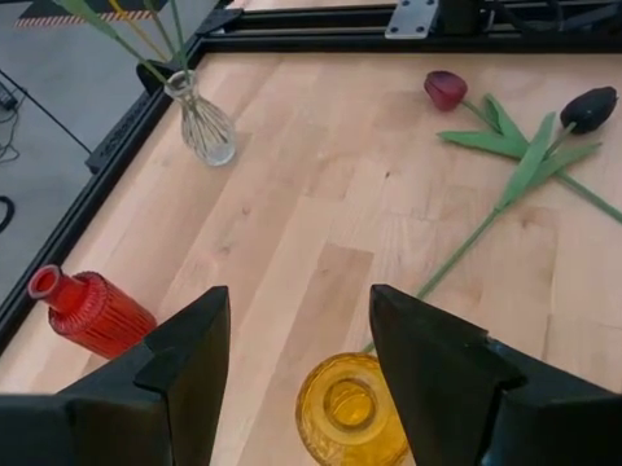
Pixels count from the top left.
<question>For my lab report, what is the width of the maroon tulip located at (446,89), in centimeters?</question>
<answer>4.5 cm</answer>
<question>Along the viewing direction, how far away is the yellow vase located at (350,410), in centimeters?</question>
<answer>23.3 cm</answer>
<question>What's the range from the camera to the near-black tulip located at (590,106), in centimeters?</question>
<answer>36.7 cm</answer>
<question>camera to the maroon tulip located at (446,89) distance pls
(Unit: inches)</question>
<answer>17.1 in</answer>
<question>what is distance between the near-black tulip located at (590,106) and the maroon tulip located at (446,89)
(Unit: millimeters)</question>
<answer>125 mm</answer>
